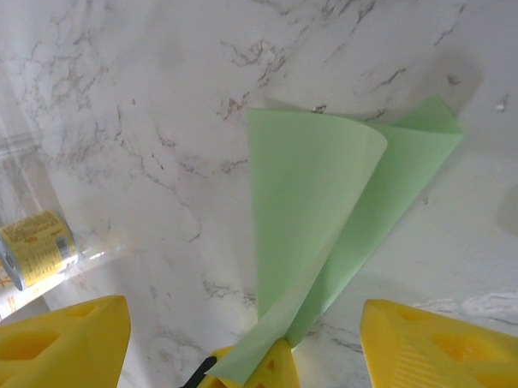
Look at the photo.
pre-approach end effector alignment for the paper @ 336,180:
right: 3.6 cm / up: 1.6 cm
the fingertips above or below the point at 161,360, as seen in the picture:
above
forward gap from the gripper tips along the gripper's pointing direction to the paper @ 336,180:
5.6 cm
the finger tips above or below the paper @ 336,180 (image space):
below
